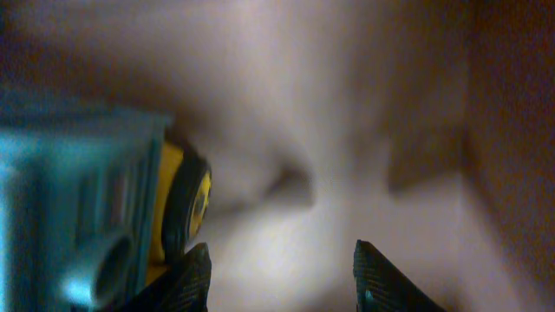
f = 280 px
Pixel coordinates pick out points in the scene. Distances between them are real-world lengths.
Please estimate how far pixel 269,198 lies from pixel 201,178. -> 0.029 metres
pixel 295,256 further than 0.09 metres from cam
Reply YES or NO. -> YES
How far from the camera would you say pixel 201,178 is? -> 0.107 metres
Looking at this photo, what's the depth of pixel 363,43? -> 0.103 metres
